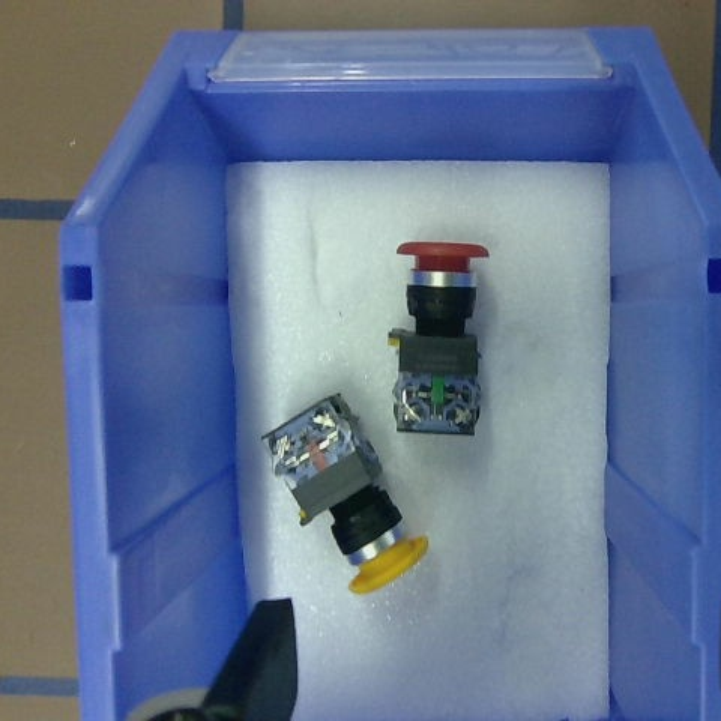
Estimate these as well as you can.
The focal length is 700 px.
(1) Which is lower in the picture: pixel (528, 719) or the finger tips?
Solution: pixel (528, 719)
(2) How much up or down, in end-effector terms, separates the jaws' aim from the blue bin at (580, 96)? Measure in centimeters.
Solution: up by 14.9 cm
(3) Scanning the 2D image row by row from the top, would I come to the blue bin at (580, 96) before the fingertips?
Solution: yes
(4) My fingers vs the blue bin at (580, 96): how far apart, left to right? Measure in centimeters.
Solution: right by 3.8 cm
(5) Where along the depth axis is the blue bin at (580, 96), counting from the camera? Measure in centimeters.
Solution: 27.5 cm
